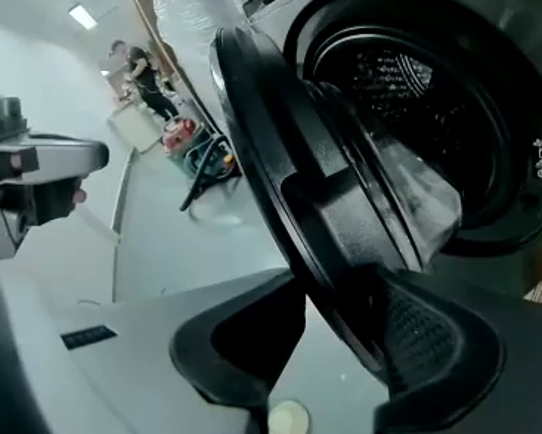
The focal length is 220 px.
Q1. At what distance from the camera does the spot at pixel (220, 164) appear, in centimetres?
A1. 146.2 cm

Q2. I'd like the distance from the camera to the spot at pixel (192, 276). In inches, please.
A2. 47.2 in

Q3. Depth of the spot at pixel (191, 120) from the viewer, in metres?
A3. 1.411 m

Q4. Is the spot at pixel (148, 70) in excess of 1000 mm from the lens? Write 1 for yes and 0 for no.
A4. 1

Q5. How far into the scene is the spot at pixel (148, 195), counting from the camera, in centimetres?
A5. 213.7 cm

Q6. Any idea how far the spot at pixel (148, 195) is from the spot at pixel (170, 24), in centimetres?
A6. 168.1 cm

